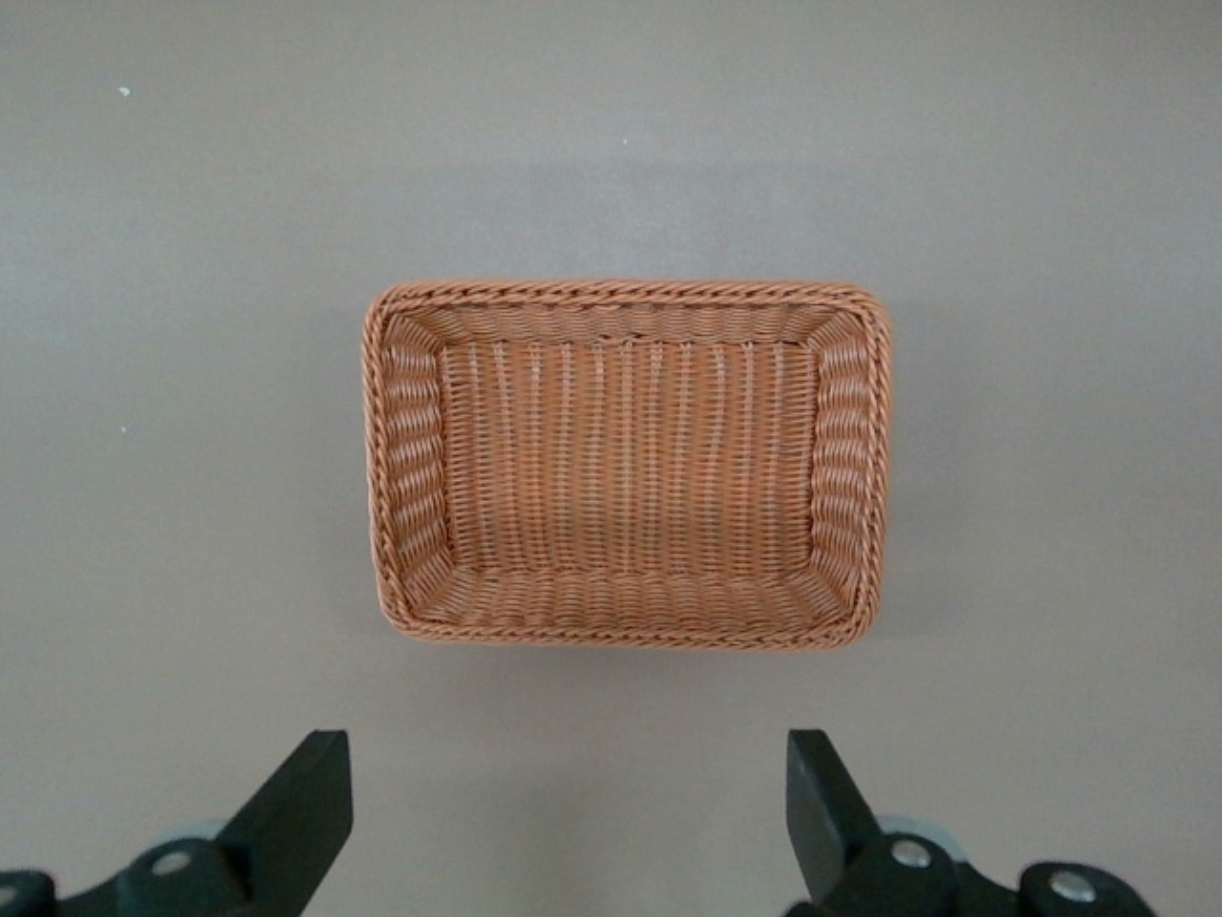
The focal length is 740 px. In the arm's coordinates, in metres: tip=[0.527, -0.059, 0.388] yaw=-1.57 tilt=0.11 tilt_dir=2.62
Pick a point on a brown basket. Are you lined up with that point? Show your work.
Brown basket: at (631, 463)
Where the gripper would land: (632, 453)
Offset right in the picture ≈ -0.001 m
Offset up in the picture ≈ -0.008 m
Picture right, in the arm's axes = (cos(yaw), sin(yaw)) = (cos(-1.57), sin(-1.57)) = (0.001, -1.000)
Picture up, in the arm's axes = (-sin(yaw), cos(yaw)) = (1.000, 0.001)
Move = offset right × picture right + offset up × picture up = -0.001 × (0.001, -1.000) + (-0.008) × (1.000, 0.001) = (-0.008, 0.001) m
Goal = tip + move = (0.527, -0.059) + (-0.008, 0.001) = (0.519, -0.058) m
Length of the move = √((-0.008)² + 0.001²) = 0.008 m
Lined up (within 0.02 m)? 0.008 < 0.02, so yes
